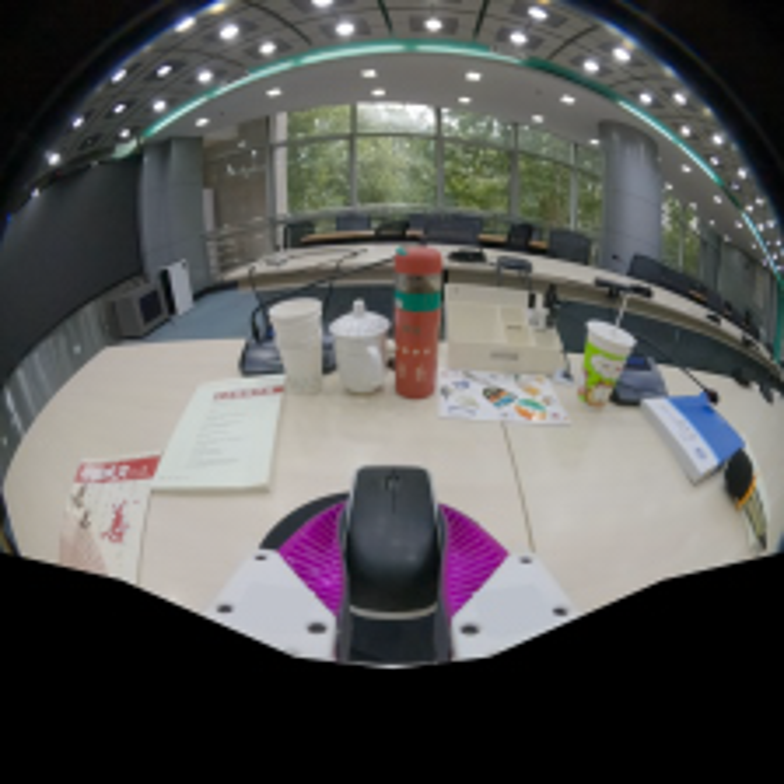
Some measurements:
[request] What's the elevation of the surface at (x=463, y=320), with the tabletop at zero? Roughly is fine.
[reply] Approximately 7cm
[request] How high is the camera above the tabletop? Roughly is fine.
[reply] Approximately 28cm
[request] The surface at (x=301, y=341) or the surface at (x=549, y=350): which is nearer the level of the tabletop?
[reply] The surface at (x=549, y=350)
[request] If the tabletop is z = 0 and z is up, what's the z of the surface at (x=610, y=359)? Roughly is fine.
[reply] Approximately 10cm
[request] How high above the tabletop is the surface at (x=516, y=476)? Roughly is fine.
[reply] Approximately 0cm
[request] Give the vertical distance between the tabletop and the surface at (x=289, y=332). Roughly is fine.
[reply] Approximately 11cm
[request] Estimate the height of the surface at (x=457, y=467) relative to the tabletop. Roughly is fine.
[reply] Approximately 0cm
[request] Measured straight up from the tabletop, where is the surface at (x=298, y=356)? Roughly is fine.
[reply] Approximately 7cm
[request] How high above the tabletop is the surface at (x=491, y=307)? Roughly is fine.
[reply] Approximately 9cm
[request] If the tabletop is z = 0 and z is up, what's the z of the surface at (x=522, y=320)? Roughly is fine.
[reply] Approximately 8cm
